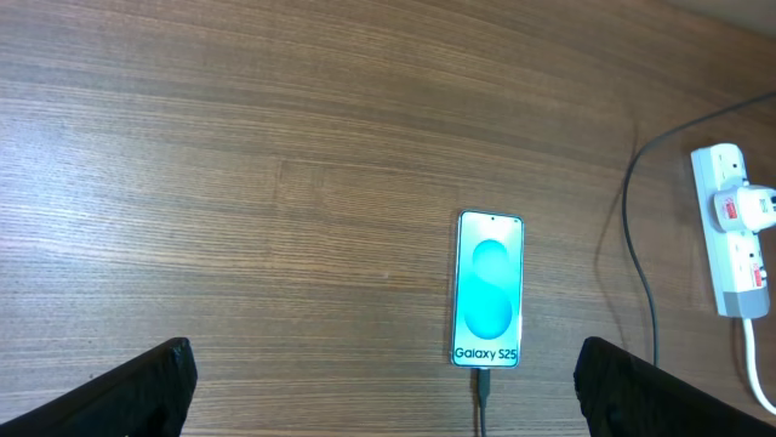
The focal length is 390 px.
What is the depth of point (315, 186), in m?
0.350
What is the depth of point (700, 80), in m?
0.510
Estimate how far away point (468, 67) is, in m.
0.411
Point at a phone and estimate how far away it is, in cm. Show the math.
Position in the image: (489, 259)
Edges: (485, 367), (491, 213)
Span in pixels = √((491 − 485)² + (367 − 213)²) = 154 px
Real span ≈ 14.6 cm
Distance from the camera = focal length × real span ÷ span in pixels = 390 × 14.6 ÷ 154 = 37.0 cm
